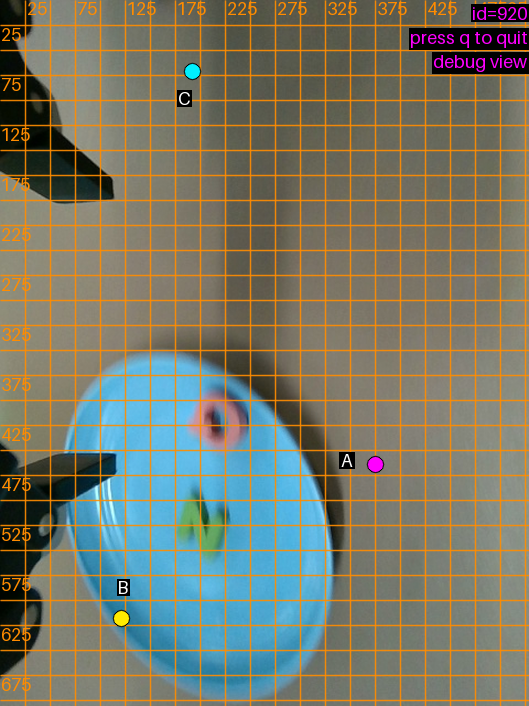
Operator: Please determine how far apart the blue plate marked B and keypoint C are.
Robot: A straight line from the blue plate marked B to keypoint C would be 34.6 centimeters long.
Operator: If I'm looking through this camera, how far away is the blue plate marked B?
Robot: The distance from the camera to the blue plate marked B is 28.1 centimeters.
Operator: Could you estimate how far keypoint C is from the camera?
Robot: Seen from the camera, keypoint C lies at a depth of 24.7 centimeters.
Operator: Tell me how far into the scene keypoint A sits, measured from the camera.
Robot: The distance from the camera to keypoint A is 21.3 centimeters.
